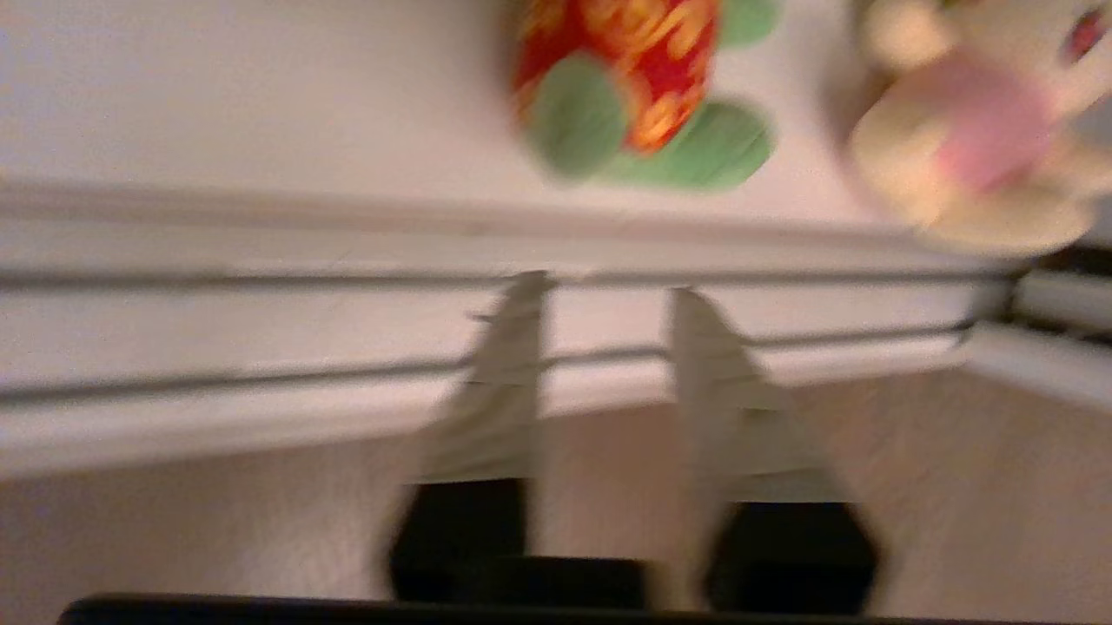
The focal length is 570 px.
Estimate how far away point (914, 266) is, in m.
0.394
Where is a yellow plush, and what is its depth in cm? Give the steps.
Position in the image: (967, 153)
Opposite edges: (855, 128), (1064, 128)
Apparent size = 1064 − 855 = 209 px
True size ≈ 11.1 cm
Depth = focal length × true size ÷ apparent size = 570 × 11.1 ÷ 209 = 30.3 cm
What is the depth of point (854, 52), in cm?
31.1
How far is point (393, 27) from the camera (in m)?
0.209
